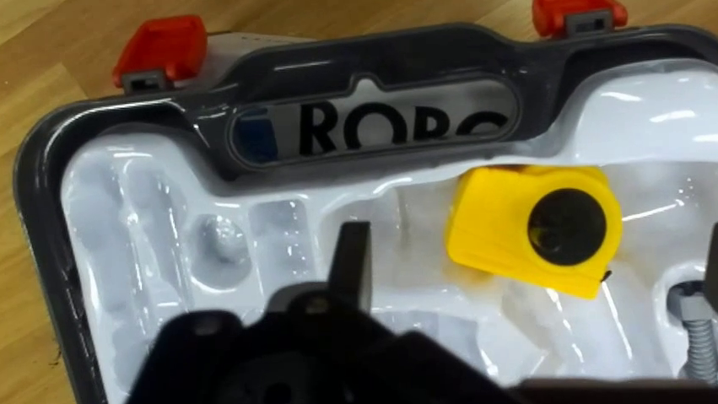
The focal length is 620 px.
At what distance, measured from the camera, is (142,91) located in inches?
9.48

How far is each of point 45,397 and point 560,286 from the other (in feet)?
1.326

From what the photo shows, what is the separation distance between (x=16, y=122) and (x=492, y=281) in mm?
327

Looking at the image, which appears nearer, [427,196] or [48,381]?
[427,196]

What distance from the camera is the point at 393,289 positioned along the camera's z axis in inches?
9.76

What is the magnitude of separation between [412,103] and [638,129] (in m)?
0.097

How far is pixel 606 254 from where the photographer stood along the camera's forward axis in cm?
23.6

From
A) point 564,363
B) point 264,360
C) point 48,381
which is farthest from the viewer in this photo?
point 48,381

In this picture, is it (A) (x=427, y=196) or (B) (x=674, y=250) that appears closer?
(B) (x=674, y=250)

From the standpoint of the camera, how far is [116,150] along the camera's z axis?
0.252 m

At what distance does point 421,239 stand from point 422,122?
0.169ft

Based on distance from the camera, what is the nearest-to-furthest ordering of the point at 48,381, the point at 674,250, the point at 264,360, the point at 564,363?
1. the point at 264,360
2. the point at 674,250
3. the point at 564,363
4. the point at 48,381

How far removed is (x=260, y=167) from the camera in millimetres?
244

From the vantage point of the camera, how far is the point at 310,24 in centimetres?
37.1

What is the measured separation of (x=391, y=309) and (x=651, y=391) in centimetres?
16.2

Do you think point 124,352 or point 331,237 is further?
point 124,352

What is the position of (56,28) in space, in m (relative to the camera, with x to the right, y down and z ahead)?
(-0.182, -0.106, 0.394)

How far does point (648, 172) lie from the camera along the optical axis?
0.233 meters

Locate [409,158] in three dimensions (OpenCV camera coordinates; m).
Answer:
(0.020, -0.017, 0.239)

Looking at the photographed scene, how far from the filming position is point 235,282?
0.865 feet

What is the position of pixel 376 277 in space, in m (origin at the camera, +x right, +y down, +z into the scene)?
(0.007, 0.030, 0.251)

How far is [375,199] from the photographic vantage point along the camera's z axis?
0.252 meters
